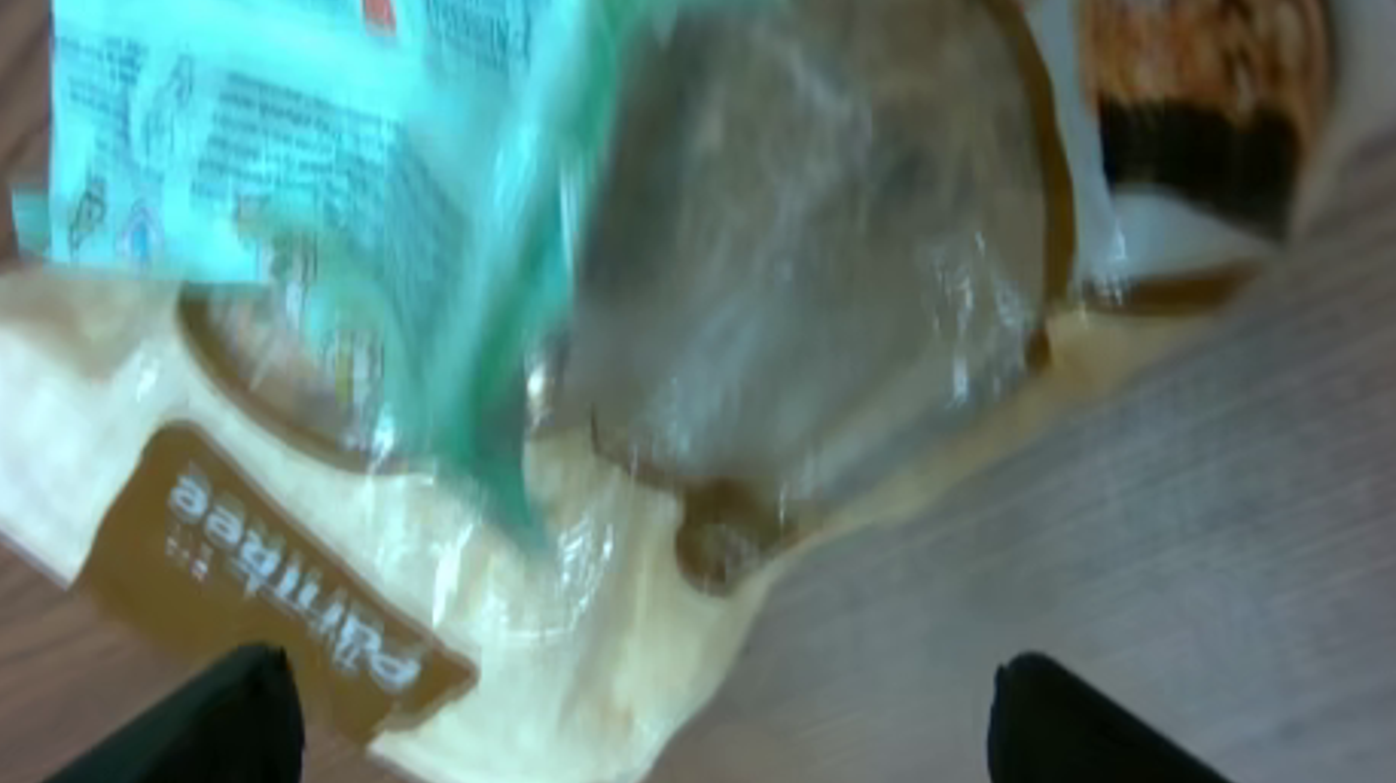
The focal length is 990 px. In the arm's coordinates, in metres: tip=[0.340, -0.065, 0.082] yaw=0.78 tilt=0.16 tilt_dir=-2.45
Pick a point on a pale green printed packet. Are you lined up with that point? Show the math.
Pale green printed packet: pixel (342, 56)
Going straight down, the gripper lands at: (751, 326)
Error right in the image: about -0.055 m
Error up in the image: about 0.051 m
Image right, in the arm's axes = (cos(yaw), sin(yaw)) = (cos(0.78), sin(0.78)) = (0.711, 0.703)
Image up, in the arm's axes = (-sin(yaw), cos(yaw)) = (-0.703, 0.711)
Move = error right * image right + error up * image up = -0.055 * (0.711, 0.703) + 0.051 * (-0.703, 0.711) = (-0.075, -0.002) m
Goal = tip + move = (0.340, -0.065) + (-0.075, -0.002) = (0.265, -0.067) m
Distance to move = sqrt((-0.075)^2 + (-0.002)^2) = 0.075 m
Lined up (within 0.02 m)? 0.075 >= 0.02, so no
